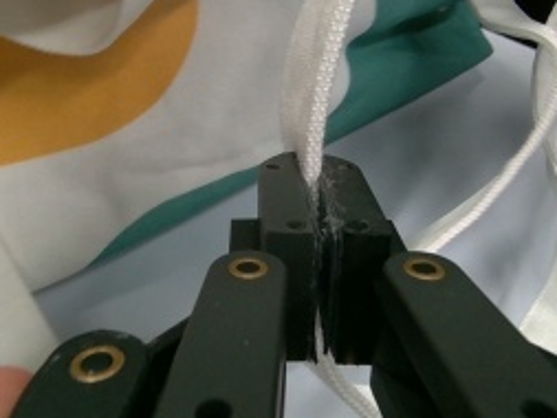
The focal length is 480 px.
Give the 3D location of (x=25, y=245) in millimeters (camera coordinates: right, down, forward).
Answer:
(-85, 12, 158)

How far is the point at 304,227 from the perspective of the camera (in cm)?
8.2

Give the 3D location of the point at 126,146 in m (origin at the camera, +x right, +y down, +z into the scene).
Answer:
(-0.054, -0.022, 0.165)

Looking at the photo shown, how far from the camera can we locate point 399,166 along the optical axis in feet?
0.827

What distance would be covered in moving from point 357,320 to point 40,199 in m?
0.121

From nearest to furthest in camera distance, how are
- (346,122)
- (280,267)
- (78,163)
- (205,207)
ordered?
1. (280,267)
2. (78,163)
3. (205,207)
4. (346,122)

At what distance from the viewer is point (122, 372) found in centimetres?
5.5

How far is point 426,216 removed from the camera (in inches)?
9.16

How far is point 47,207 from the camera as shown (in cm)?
15.9

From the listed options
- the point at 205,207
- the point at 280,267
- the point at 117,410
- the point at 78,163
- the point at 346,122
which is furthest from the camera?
the point at 346,122

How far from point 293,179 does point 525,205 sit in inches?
7.61

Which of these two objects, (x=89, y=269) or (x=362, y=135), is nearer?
(x=89, y=269)

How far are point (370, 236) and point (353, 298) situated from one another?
0.038 ft

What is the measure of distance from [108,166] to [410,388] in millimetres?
130

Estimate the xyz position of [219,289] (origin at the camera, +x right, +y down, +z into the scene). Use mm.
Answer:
(-9, 11, 69)

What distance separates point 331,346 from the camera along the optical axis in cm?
8.9

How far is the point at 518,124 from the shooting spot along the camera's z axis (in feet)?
0.975

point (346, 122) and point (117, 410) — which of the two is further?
point (346, 122)

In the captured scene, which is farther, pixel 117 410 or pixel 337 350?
pixel 337 350

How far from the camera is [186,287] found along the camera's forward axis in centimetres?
18.2

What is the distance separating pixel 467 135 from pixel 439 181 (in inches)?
1.97

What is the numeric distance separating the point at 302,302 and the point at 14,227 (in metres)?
0.116

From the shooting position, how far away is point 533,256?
0.227m
